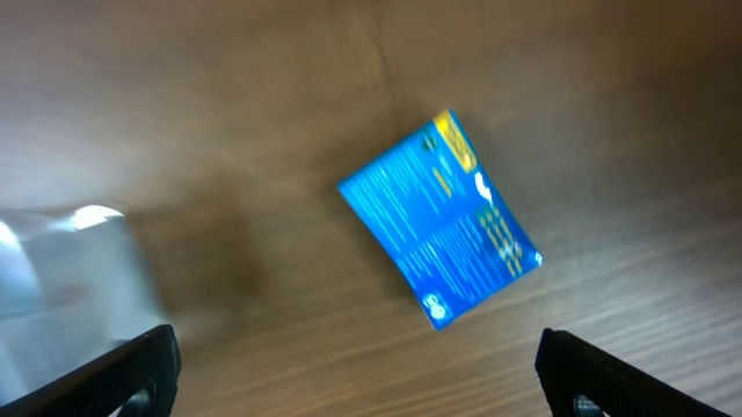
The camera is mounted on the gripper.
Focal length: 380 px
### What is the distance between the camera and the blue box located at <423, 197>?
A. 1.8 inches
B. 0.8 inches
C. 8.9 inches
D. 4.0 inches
C.

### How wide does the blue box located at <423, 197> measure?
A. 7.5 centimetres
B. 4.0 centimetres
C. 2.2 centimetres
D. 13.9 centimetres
A.

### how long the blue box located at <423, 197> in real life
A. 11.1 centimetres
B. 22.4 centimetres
A.

